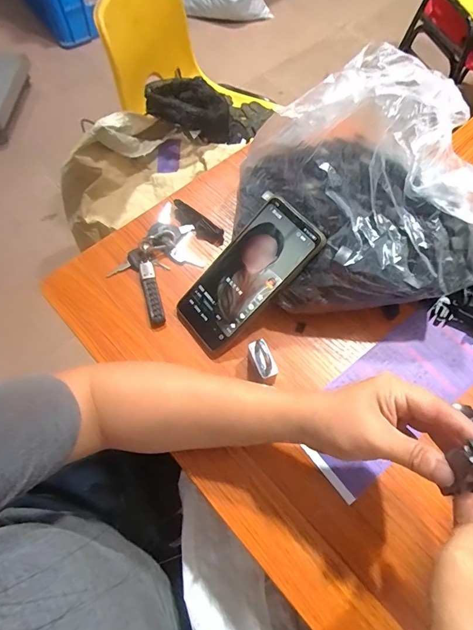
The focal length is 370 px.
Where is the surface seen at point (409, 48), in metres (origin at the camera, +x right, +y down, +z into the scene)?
(0.609, -0.939, 1.314)

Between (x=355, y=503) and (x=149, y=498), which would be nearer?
(x=355, y=503)

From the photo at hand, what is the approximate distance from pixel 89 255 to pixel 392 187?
0.349 metres

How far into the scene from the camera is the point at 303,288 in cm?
38.4

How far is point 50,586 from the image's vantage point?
0.240 metres

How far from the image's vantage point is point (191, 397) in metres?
0.317

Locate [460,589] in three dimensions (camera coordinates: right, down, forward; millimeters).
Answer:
(121, 148, 202)

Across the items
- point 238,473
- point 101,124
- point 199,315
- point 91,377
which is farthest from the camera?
point 101,124

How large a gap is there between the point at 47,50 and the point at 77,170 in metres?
1.354

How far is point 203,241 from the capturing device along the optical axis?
1.566 ft

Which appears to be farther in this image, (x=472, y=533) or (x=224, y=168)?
(x=224, y=168)

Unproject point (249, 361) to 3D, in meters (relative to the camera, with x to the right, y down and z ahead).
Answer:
(0.014, 0.051, 0.409)

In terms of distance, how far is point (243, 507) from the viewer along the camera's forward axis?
34.2cm

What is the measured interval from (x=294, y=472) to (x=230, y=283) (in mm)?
199

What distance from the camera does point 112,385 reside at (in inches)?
12.65

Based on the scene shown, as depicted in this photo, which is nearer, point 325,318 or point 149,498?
point 325,318

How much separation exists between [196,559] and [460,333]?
0.386 meters

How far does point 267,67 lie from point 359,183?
5.355ft

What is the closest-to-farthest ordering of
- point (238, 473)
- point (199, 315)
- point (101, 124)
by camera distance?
1. point (238, 473)
2. point (199, 315)
3. point (101, 124)

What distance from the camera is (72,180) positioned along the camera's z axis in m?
0.770

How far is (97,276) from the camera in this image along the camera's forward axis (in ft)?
1.488

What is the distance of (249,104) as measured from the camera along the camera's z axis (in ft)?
3.492

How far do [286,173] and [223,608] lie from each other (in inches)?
18.73
